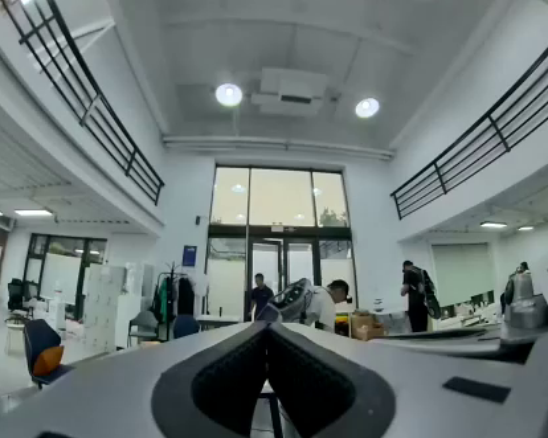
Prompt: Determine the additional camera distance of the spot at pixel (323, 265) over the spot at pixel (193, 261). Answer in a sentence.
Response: The front-to-back separation from the spot at pixel (193, 261) back to the spot at pixel (323, 265) is 0.65 metres.

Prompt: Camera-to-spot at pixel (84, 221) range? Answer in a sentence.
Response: As far as I can tell, the spot at pixel (84, 221) is 3.75 metres from the camera.

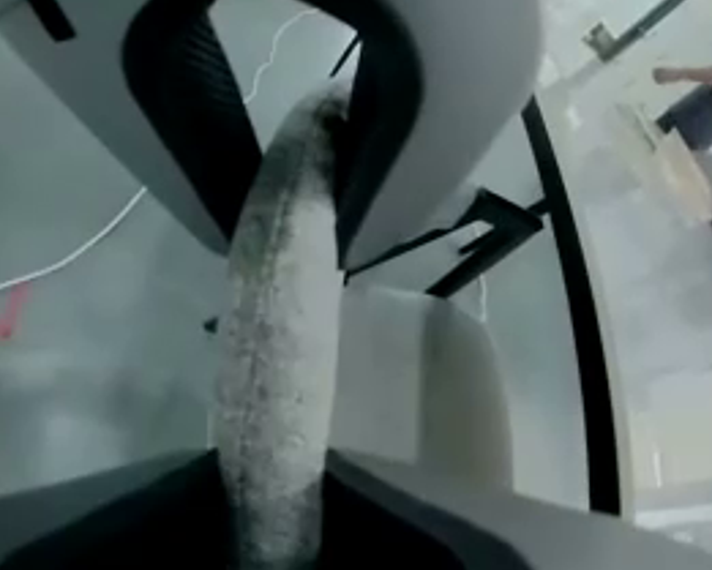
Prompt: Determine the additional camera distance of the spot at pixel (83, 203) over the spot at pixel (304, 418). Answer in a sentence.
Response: The front-to-back separation from the spot at pixel (304, 418) back to the spot at pixel (83, 203) is 0.72 metres.

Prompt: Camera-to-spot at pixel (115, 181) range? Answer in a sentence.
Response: As far as I can tell, the spot at pixel (115, 181) is 0.85 metres from the camera.

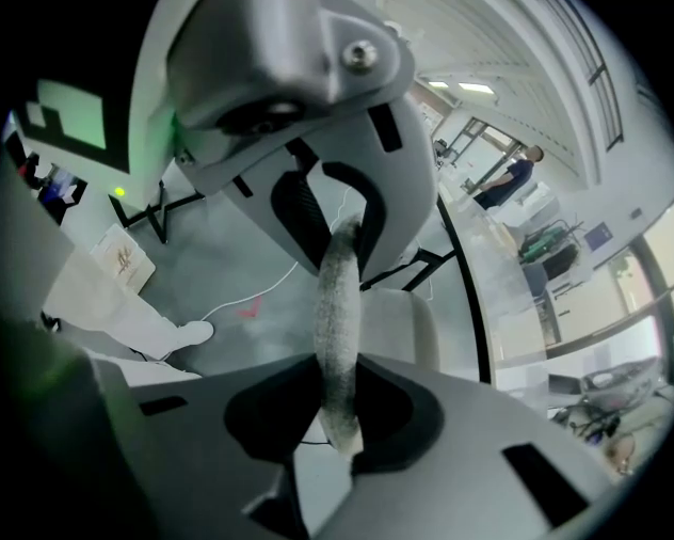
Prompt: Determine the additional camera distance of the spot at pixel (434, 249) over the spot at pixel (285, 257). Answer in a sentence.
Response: The front-to-back separation from the spot at pixel (285, 257) back to the spot at pixel (434, 249) is 0.61 metres.

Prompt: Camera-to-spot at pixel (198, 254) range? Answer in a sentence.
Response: As far as I can tell, the spot at pixel (198, 254) is 0.81 metres from the camera.

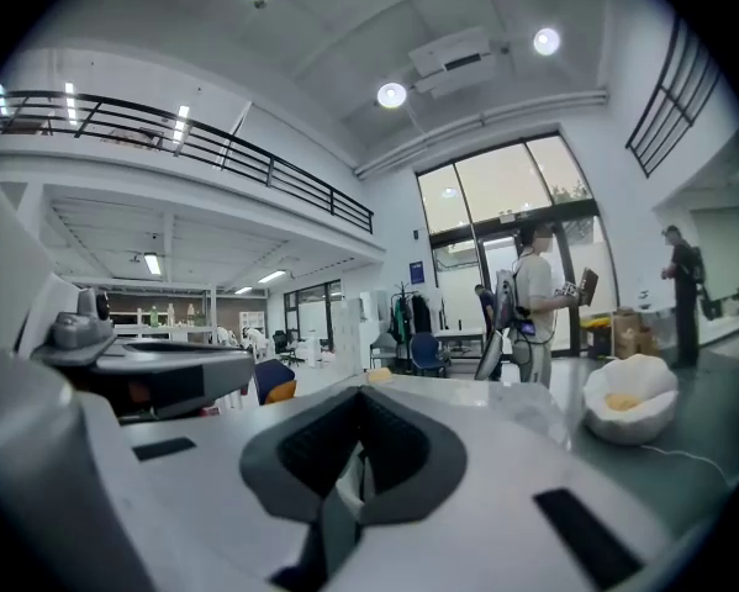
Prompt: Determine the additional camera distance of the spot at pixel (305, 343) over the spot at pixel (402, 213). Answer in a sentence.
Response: The front-to-back separation from the spot at pixel (402, 213) back to the spot at pixel (305, 343) is 1.30 metres.

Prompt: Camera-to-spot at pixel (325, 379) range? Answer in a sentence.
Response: As far as I can tell, the spot at pixel (325, 379) is 3.69 metres from the camera.

